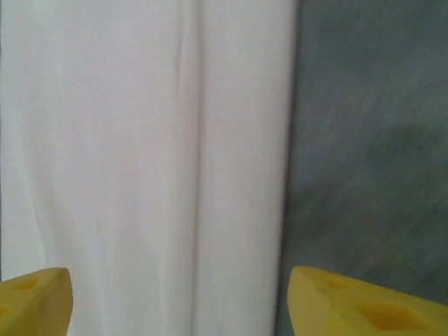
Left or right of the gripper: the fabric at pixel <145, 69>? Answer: left
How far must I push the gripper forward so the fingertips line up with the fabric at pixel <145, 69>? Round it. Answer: 5in
